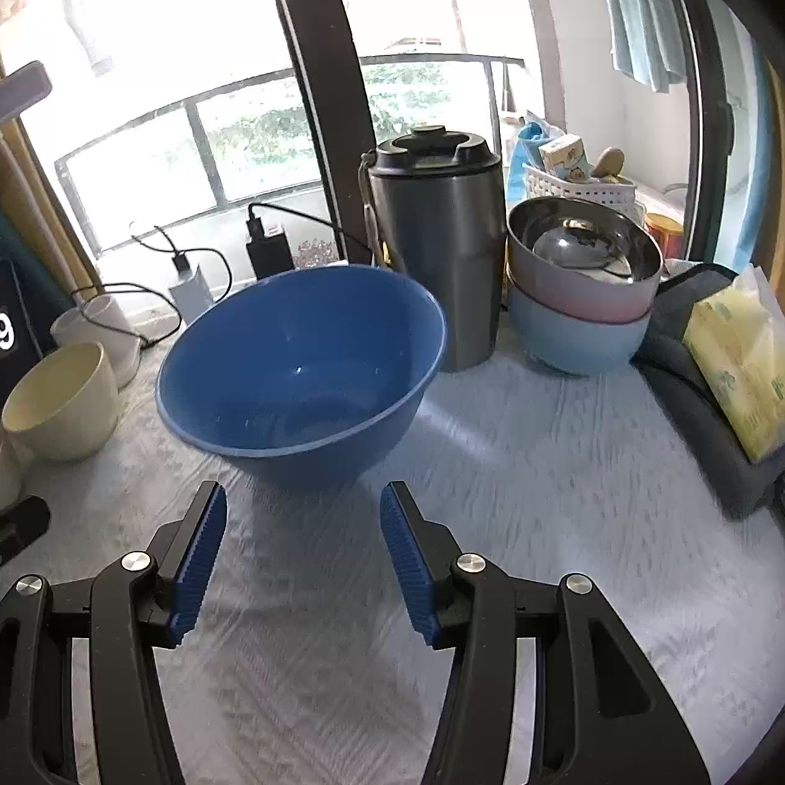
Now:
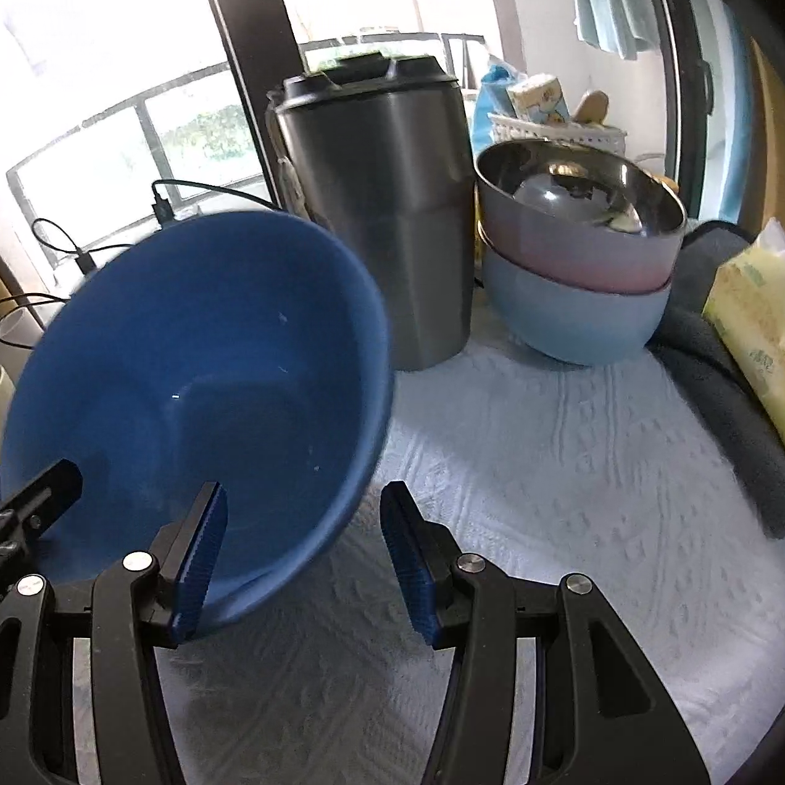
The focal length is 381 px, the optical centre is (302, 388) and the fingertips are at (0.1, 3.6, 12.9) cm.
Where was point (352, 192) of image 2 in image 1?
[420, 241]
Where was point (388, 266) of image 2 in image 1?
[440, 294]
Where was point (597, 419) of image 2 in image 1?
[586, 414]
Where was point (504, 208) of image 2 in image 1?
[525, 257]
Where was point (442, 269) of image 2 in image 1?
[478, 298]
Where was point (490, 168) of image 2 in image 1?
[519, 222]
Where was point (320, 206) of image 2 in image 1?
[396, 249]
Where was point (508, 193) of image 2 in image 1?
[529, 247]
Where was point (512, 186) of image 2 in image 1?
[534, 235]
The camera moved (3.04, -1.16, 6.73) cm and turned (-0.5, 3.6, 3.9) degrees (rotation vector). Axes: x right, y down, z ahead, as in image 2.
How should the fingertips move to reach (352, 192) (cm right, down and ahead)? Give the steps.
Match in image 1: (420, 241)
Lens distortion: significant, but it mostly cancels in the depth
With the camera's turn undone = (420, 241) rotated by (0.5, -3.6, -3.9) degrees = (384, 233)
Parallax in y = 233 - 192 = 41 px
Pixels from centre = 233 - 388 = -155 px
Depth = (focal length * move down - pixels from centre * move ahead) / parallax = (381 * (-1.16) - (-155) * 6.73) / 41 = (-441.96 - (-1043.15)) / 41 = 601.19 / 41 = 14.7 cm
Right of the camera ≈ 2.1 cm
Down from the camera ≈ -8.5 cm
From the fingertips = (right, down, depth) - fingertips = (2.1, -8.5, 14.7) - (0.1, 3.6, 12.9) = (2.0, -12.1, 1.8) cm
Between the fingers? no
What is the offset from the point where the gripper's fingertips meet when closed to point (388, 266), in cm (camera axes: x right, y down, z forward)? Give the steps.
Match in image 1: (440, 294)
Lens distortion: too large to triangulate
Depth by eye ≈ 17.0 cm
Right of the camera ≈ 4.0 cm
Down from the camera ≈ -5.8 cm
From the fingertips = (right, down, depth) - fingertips = (4.0, -5.8, 17.0) - (0.1, 3.6, 12.9) = (3.9, -9.4, 4.1) cm
Between the fingers? no
